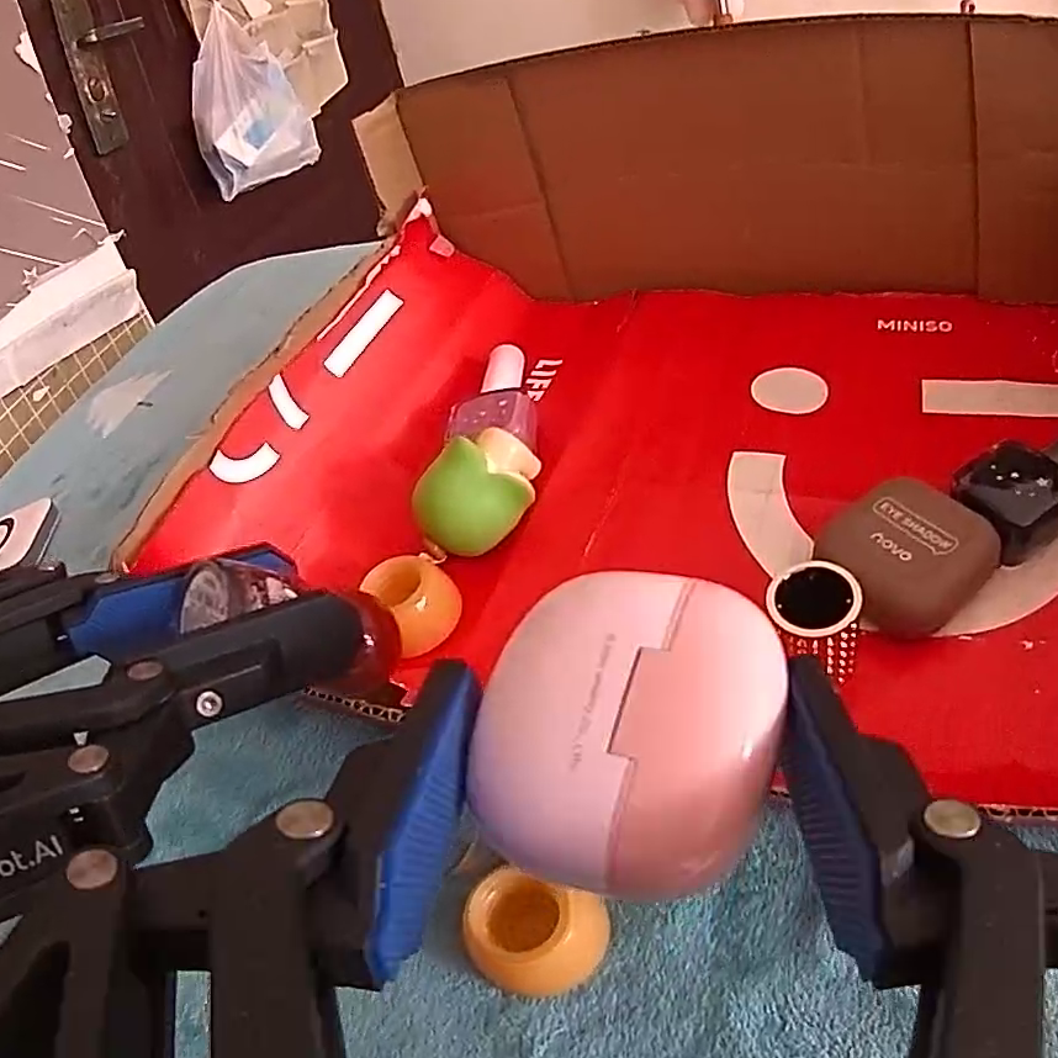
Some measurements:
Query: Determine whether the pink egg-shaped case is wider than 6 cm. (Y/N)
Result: N
